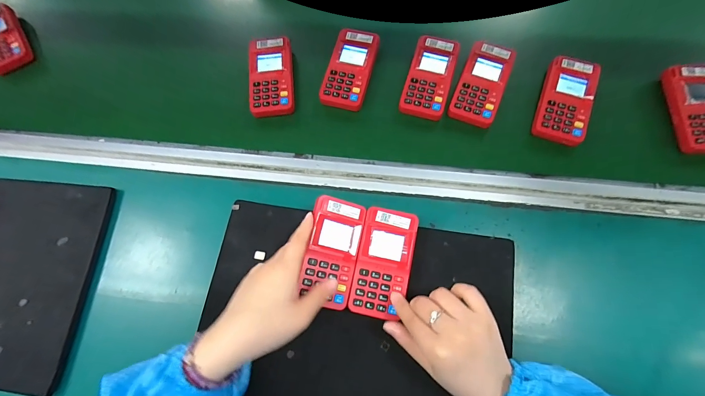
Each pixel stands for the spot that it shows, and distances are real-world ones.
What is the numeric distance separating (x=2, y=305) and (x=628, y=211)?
0.777m

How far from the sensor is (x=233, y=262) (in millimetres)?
384

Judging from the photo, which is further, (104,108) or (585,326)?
(104,108)

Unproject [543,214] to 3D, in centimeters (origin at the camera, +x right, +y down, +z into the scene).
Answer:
(23.7, 2.1, 39.6)

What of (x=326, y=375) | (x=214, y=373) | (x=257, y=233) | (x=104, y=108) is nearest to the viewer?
(x=214, y=373)

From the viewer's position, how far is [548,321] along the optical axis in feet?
1.193

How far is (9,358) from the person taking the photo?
0.374 m

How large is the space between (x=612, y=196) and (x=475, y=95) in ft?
0.689

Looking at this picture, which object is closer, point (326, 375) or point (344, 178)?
point (326, 375)

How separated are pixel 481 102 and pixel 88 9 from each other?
81.0 centimetres

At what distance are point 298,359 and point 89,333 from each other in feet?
0.870

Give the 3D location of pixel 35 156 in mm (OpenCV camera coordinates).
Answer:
(-455, -60, 457)

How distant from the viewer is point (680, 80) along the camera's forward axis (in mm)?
420

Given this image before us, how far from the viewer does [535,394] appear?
0.265 meters

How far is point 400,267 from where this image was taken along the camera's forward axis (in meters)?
0.359

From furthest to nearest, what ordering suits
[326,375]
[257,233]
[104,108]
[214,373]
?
1. [104,108]
2. [257,233]
3. [326,375]
4. [214,373]

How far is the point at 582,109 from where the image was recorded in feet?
1.379

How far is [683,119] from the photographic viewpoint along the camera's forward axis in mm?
411

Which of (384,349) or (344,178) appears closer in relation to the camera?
(384,349)

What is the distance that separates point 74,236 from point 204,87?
63.4cm

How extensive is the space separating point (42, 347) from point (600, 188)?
699mm

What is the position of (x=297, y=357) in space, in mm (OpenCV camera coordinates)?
(-62, 180, 358)

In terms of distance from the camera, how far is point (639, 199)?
39.3cm
